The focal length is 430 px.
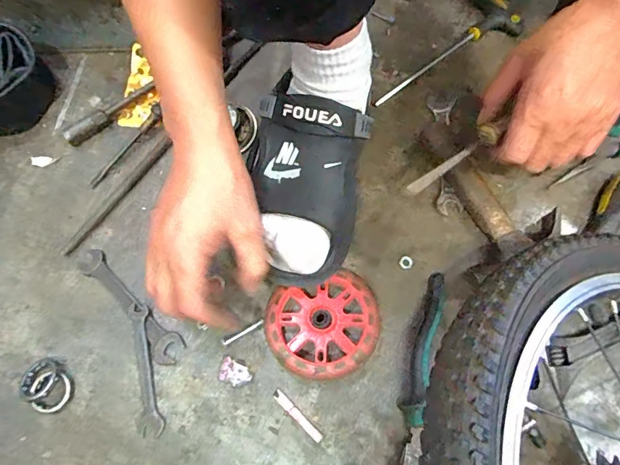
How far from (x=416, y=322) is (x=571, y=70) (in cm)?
24.6

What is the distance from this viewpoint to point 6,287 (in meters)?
0.423

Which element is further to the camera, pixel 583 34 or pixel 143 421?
pixel 143 421

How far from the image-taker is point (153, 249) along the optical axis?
0.322m

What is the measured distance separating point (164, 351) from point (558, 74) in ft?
1.334

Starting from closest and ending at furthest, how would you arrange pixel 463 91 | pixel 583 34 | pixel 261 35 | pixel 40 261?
pixel 261 35, pixel 583 34, pixel 40 261, pixel 463 91

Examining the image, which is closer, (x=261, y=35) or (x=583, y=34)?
(x=261, y=35)

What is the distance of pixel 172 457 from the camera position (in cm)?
37.1

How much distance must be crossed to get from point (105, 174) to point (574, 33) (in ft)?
1.498

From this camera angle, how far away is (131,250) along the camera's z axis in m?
0.435

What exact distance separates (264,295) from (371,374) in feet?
0.415

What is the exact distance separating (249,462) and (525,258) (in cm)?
28.0

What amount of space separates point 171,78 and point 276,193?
5.23 inches

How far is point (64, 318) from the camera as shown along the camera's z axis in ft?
1.356

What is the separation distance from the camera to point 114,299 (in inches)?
16.40

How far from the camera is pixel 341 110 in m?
0.365

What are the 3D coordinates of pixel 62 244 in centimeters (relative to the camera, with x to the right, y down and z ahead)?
(-25.3, 1.2, 43.8)

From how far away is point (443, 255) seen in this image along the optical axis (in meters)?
0.424

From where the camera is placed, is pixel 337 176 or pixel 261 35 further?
pixel 337 176

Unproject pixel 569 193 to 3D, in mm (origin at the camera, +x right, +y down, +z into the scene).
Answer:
(271, -40, 446)

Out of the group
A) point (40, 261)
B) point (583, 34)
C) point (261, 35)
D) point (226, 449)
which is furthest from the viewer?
point (40, 261)

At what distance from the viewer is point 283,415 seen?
1.249 ft

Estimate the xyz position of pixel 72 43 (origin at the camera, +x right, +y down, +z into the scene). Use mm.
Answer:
(-284, -227, 511)
